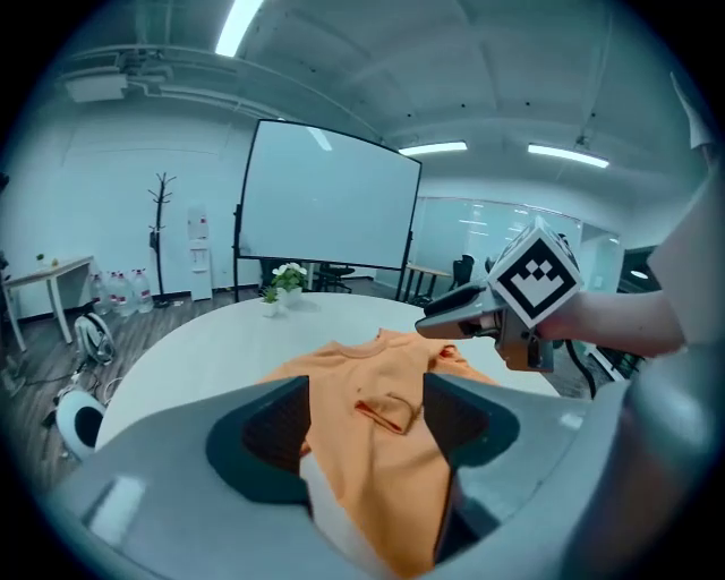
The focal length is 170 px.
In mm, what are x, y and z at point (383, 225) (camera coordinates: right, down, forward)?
(134, -493, 1198)

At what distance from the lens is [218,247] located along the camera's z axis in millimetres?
1994

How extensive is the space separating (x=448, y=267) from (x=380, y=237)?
9.153ft

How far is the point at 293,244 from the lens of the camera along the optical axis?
1013 millimetres

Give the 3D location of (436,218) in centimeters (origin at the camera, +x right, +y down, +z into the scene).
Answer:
(160.3, -169.2, 350.0)

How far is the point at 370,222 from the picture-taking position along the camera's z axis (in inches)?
45.48

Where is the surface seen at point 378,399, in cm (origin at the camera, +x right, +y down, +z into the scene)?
(2.1, 16.5, 24.2)

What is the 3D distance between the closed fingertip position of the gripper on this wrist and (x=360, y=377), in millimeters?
214

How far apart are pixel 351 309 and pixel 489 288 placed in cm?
51.5

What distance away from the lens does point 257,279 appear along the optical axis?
8.483 feet

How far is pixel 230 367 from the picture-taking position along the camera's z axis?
0.844 feet

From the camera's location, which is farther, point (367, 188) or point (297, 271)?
point (367, 188)

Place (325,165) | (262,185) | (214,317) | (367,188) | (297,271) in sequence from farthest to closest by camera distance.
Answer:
(367,188), (325,165), (262,185), (297,271), (214,317)

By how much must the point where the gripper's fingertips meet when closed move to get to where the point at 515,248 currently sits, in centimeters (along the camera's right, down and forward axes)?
(12.0, -9.1, 0.5)

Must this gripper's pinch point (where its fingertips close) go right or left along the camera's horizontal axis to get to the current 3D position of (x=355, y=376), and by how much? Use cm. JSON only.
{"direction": "left", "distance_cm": 2.6}

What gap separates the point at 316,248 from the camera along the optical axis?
1.078 metres

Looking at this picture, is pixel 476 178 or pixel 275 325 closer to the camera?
pixel 275 325

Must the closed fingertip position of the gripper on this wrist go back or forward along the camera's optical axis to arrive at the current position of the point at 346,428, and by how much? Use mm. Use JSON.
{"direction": "forward", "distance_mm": 72}

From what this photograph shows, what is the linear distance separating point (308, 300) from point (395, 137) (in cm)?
433.1

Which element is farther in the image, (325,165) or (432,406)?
(325,165)

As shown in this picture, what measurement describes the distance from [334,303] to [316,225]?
2.018ft

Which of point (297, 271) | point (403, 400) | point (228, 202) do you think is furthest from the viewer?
point (228, 202)

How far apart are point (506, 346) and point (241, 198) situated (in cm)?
125.6

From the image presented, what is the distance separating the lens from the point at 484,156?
2586 mm

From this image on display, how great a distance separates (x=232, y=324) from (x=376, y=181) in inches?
46.24

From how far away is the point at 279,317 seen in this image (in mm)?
485

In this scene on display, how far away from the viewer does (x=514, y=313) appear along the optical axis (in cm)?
12.8
